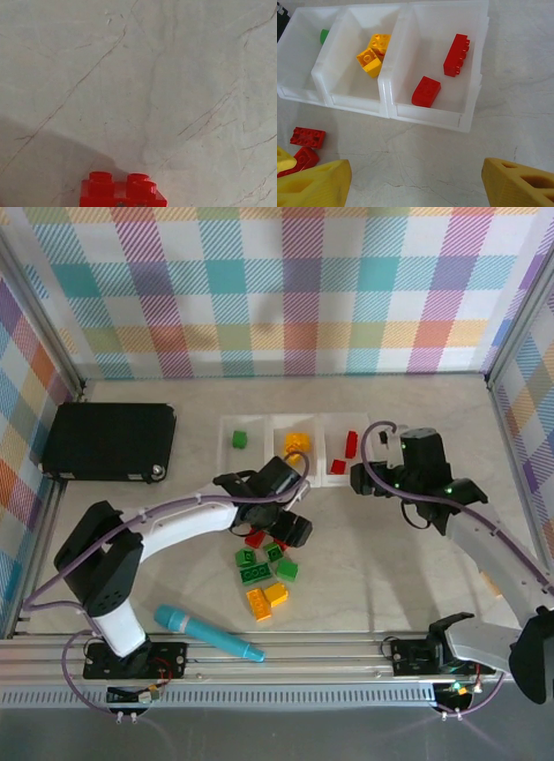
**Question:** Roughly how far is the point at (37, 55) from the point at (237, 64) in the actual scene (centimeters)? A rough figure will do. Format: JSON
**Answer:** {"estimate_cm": 9}

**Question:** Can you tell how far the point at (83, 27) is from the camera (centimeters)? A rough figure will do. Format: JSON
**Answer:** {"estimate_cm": 15}

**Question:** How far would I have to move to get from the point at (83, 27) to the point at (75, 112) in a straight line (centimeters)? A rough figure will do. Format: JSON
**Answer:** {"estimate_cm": 4}

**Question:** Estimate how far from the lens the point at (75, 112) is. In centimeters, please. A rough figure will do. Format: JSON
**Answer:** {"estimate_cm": 15}

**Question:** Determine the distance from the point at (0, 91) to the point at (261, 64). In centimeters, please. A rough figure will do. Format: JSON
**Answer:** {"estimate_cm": 12}

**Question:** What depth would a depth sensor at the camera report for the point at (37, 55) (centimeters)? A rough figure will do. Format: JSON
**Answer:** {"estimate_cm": 15}

